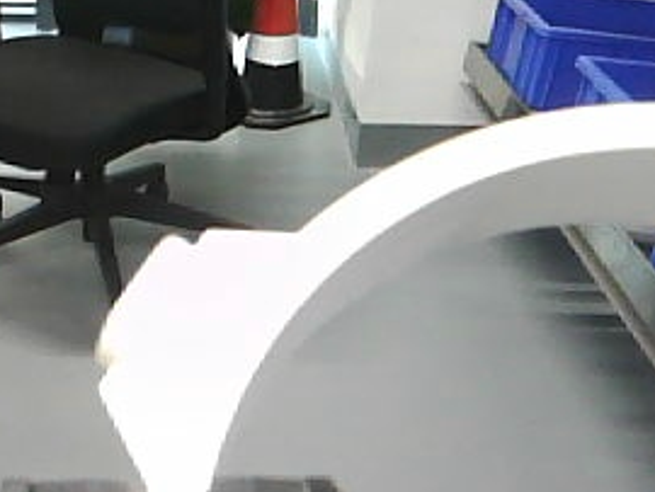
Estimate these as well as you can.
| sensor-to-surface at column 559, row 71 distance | 2.30 metres |
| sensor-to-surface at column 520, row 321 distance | 2.35 metres |
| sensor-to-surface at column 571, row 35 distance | 2.25 metres |
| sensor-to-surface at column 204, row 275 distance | 0.16 metres |
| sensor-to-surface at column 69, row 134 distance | 2.01 metres |
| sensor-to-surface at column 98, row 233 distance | 2.30 metres |
